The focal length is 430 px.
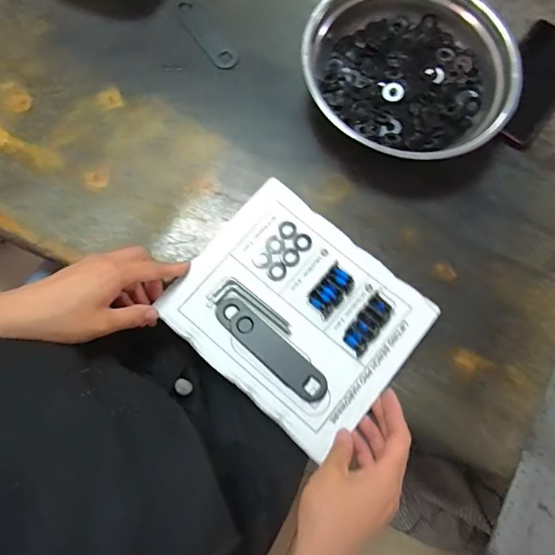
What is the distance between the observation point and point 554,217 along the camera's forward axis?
1.542 ft

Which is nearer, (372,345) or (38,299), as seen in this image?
(38,299)

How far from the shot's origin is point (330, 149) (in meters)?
0.475

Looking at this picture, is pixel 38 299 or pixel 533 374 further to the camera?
pixel 533 374

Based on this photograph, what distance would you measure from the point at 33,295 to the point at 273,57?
1.214 feet

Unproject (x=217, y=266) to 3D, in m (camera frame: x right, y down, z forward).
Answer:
(-0.062, -0.012, 0.441)

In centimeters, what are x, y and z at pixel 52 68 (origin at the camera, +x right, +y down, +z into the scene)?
(-26.1, -24.3, 49.5)

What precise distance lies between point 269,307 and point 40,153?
30.5cm

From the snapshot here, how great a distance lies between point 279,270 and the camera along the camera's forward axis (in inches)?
17.40

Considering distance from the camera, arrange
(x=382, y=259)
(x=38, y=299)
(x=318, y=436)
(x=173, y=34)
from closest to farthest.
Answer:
(x=38, y=299) → (x=318, y=436) → (x=382, y=259) → (x=173, y=34)

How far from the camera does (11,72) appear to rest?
49.0cm

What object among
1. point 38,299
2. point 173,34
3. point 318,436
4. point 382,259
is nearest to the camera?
point 38,299

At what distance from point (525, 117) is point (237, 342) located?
0.434 metres

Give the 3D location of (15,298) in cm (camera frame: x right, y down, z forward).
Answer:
(-20.6, 1.6, 34.2)

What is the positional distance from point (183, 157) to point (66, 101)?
0.152m

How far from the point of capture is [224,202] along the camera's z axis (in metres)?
0.463

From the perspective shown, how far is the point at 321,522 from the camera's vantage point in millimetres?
324

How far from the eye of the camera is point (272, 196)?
0.455m

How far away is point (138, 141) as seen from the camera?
18.85 inches

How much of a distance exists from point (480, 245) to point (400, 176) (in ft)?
0.373

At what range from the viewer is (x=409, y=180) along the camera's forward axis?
1.529ft

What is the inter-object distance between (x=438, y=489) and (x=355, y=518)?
76.8 cm

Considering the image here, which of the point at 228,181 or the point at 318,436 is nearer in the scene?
the point at 318,436
